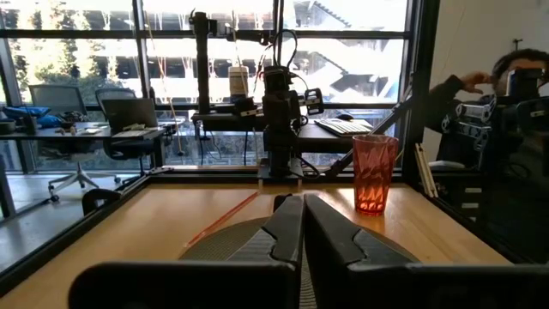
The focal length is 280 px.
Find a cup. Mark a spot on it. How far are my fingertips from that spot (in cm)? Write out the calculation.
Where the fingertips would meet: pixel (302, 205), depth ≈ 11.0 cm
Cup: pixel (374, 147), depth ≈ 55.9 cm
Ahead = object depth - fingertip depth = 55.9 - 11.0 = 44.9 cm
Right of the fingertips ≈ 18.6 cm
Down from the fingertips ≈ -3.9 cm
Straight-line distance = √(ahead² + right² + down²) = √(44.9² + 18.6² + (-3.9)²) = 48.8 cm
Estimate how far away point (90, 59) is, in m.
3.10
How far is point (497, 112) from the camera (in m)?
0.75
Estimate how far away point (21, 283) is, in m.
0.39
